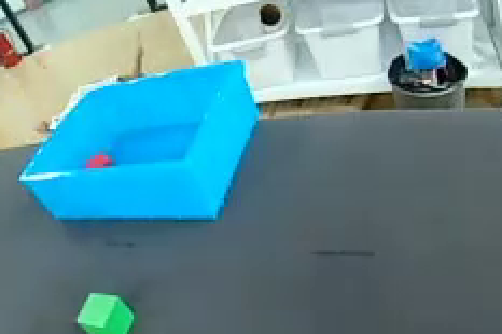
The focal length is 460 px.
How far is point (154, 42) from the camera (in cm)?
286.4
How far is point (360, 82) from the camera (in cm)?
147.6
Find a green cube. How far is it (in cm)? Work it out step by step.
Location: (106, 317)
Opposite edges: (79, 309), (133, 327)
Size in the image = sqrt((133 - 79)**2 + (327 - 309)**2) = 57 px
True size ~ 4.6 cm
Distance = focal length * true size / size in the image = 460 * 4.6 / 57 = 37.1 cm
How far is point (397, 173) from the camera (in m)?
0.370
